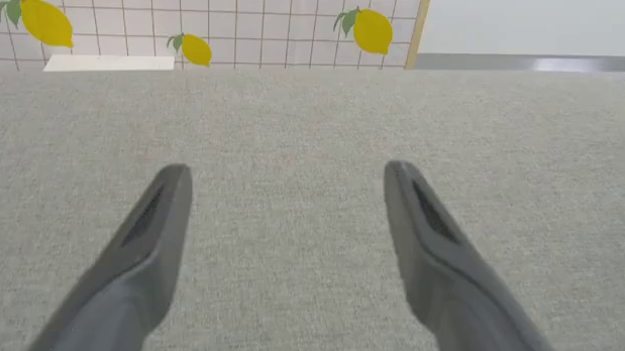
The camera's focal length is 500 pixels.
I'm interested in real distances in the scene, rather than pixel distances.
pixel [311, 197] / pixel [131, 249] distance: 20.6 centimeters
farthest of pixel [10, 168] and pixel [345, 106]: Pixel [345, 106]
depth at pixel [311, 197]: 29.1 centimeters
